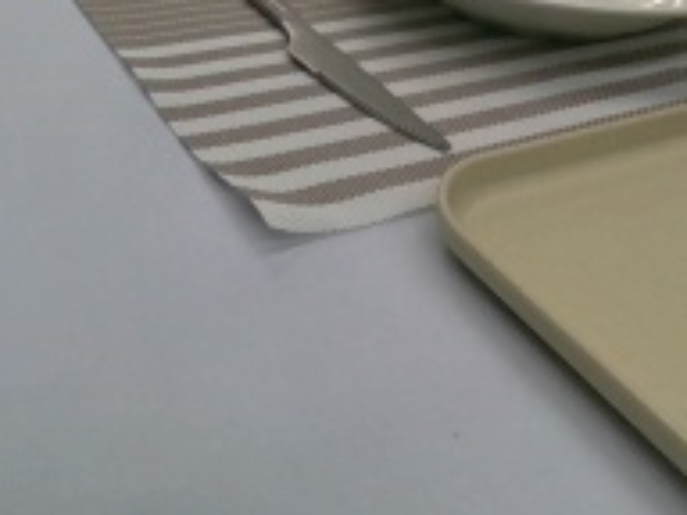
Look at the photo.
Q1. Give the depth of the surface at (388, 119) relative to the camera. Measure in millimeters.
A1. 297mm

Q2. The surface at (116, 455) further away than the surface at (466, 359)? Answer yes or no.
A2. no

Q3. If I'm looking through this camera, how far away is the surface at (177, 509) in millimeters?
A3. 162mm

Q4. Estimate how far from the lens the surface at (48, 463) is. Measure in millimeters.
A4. 166mm

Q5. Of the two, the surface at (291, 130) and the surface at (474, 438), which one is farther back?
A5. the surface at (291, 130)

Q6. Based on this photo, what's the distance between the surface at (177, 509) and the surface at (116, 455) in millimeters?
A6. 19mm

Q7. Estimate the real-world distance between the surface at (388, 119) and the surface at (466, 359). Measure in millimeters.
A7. 123mm

